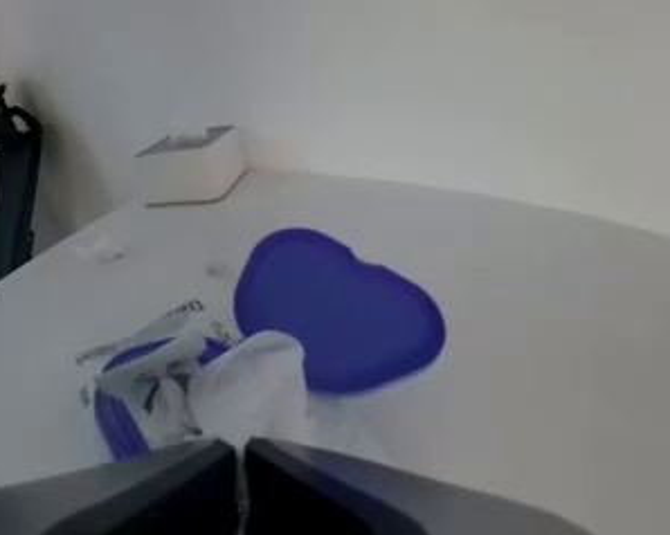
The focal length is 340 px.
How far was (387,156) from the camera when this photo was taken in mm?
398

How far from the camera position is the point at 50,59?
1.732ft

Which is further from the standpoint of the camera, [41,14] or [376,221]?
[41,14]

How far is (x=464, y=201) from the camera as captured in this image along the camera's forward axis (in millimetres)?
369

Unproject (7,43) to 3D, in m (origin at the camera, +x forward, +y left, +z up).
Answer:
(0.555, 0.846, 0.647)

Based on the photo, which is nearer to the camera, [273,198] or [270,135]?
[273,198]

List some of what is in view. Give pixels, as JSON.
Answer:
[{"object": "lid", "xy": [338, 311]}, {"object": "white wet wipe", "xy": [257, 381]}]

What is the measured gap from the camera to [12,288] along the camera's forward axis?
246 mm

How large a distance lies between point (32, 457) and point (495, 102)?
0.463 m

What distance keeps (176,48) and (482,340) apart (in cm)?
52.4

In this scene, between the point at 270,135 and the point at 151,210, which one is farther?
the point at 270,135

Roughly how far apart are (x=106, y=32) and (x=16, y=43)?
0.468m

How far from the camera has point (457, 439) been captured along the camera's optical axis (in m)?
0.164

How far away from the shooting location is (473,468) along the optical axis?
152 millimetres

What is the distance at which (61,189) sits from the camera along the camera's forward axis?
746mm

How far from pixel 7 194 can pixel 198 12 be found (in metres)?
0.671

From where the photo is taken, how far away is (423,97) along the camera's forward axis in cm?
34.3

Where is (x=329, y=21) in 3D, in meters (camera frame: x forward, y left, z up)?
(0.329, -0.006, 0.265)
